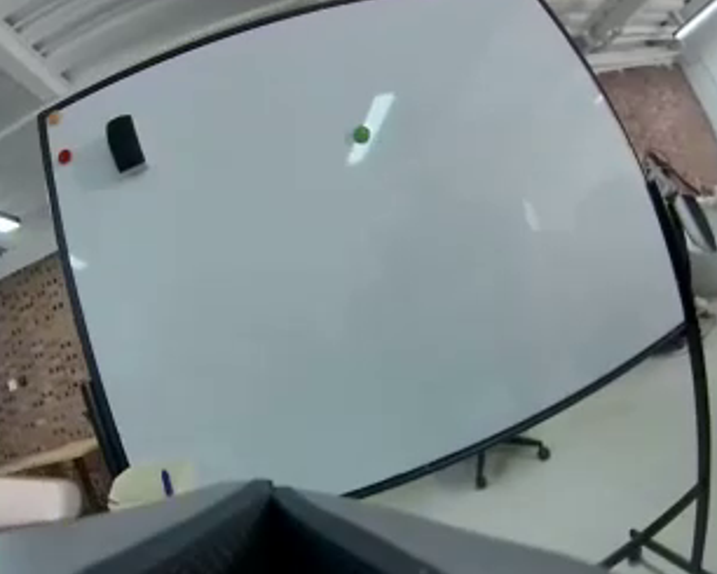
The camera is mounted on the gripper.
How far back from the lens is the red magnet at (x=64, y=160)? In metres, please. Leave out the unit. 0.517
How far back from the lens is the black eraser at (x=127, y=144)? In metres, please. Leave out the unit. 0.516
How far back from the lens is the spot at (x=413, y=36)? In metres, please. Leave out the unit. 0.666
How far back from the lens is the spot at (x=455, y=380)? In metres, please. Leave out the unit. 0.606
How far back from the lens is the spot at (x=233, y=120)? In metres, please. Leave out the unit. 0.582
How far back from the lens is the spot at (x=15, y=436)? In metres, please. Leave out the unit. 2.176
